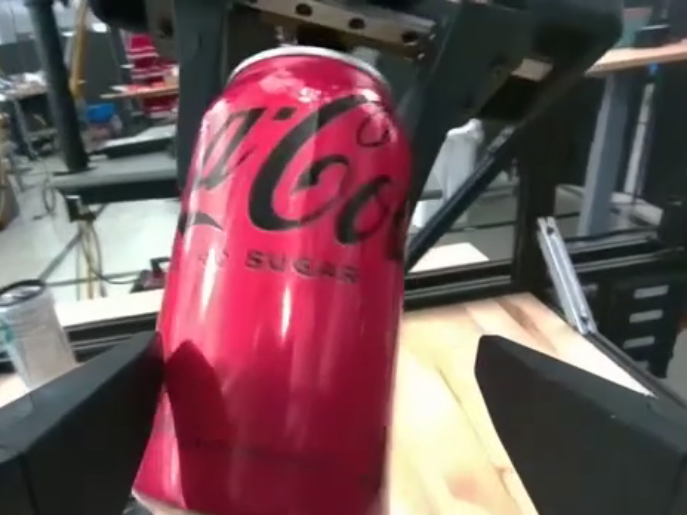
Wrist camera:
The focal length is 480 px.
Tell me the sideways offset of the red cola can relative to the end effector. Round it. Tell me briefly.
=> Should be 1 cm to the left.
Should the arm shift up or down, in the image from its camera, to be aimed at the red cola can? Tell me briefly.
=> It has to go up to point at the red cola can.
